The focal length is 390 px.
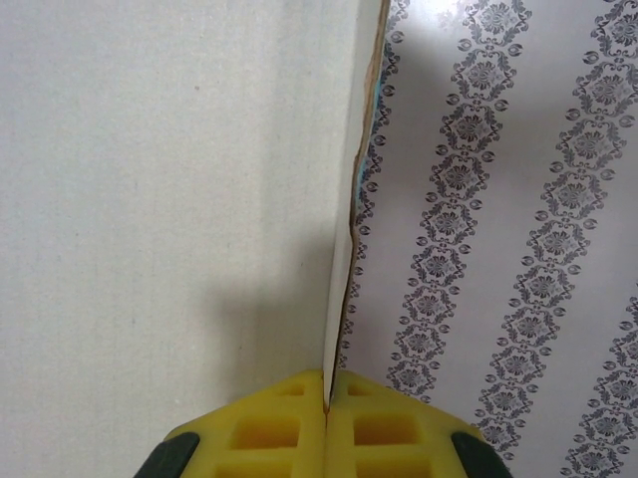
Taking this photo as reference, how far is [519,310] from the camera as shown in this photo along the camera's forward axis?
1.691 feet

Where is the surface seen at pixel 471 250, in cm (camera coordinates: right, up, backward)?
(19.7, -0.9, -50.9)

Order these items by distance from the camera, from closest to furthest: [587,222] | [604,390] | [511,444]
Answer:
[587,222] → [604,390] → [511,444]

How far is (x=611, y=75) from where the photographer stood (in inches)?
16.76

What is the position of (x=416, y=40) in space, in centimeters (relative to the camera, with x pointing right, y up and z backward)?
(11.4, 23.8, -45.7)

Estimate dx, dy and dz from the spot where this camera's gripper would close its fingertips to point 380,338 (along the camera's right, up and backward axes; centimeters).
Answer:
(8.8, -10.3, -47.7)

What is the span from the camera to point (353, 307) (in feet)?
1.860

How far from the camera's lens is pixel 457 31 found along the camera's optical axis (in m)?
0.446

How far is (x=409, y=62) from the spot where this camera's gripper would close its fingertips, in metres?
0.461

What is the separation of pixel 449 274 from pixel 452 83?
0.240 meters

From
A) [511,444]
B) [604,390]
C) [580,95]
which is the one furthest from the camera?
[511,444]

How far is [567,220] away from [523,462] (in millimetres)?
365

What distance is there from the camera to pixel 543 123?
1.484 feet

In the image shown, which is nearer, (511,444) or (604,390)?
(604,390)

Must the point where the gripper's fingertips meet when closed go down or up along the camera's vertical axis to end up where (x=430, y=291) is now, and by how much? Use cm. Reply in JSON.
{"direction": "down", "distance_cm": 3.0}

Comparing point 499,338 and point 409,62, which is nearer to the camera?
point 409,62

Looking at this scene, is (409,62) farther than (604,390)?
No

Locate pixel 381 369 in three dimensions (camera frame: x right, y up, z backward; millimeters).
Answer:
(93, -189, -584)

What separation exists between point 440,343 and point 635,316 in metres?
0.240

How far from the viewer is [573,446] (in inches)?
21.58

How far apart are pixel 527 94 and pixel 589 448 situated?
490mm

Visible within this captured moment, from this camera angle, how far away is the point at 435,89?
0.467m

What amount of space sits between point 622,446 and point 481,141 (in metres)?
0.461

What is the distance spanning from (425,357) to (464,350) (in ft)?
0.179

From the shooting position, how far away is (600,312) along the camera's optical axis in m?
0.493

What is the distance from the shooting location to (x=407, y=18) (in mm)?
452
